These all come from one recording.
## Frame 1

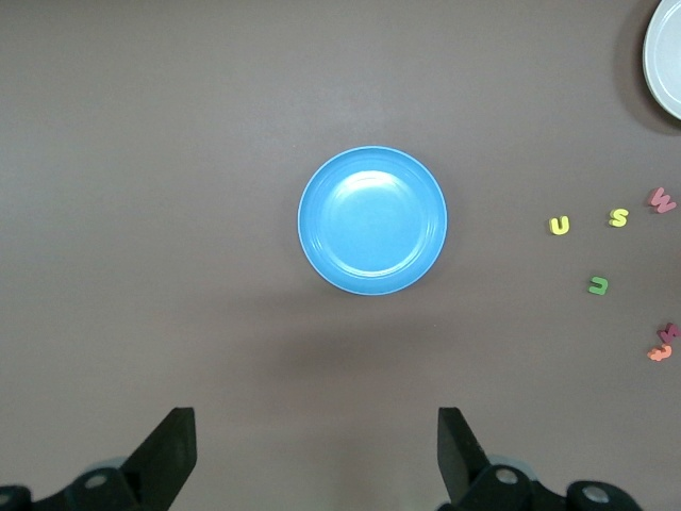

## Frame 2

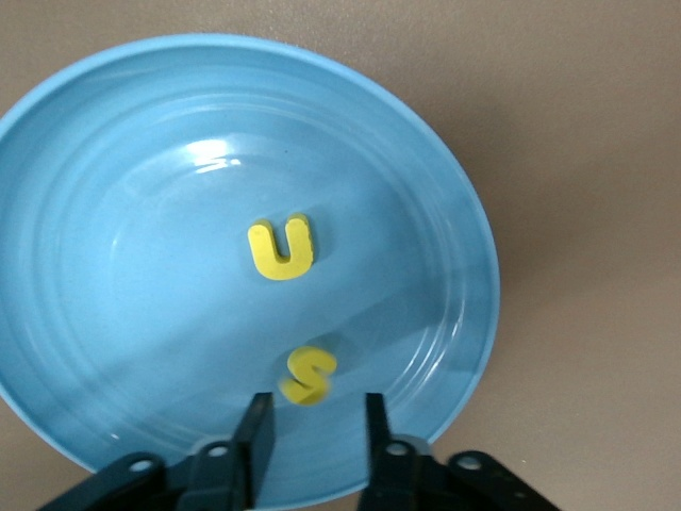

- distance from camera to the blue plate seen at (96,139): 14 centimeters.
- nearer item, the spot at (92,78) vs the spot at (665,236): The spot at (92,78).
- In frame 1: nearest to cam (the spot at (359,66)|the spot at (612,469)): The spot at (359,66).
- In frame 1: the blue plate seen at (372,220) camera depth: 56 centimeters.
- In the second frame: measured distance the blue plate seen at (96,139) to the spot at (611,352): 24 centimeters.
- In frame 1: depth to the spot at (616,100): 54 centimeters.
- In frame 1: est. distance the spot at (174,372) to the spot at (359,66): 50 centimeters.
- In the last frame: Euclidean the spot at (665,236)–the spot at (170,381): 23 centimeters.
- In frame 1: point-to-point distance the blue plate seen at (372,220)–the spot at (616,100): 36 centimeters.
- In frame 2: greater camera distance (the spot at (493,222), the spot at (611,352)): The spot at (611,352).
